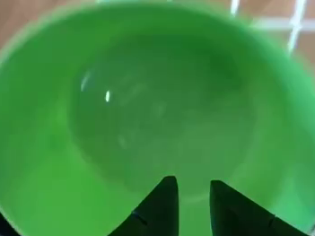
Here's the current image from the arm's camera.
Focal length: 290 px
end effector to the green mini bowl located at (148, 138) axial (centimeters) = 4.1
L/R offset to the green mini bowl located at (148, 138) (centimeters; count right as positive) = -2.1
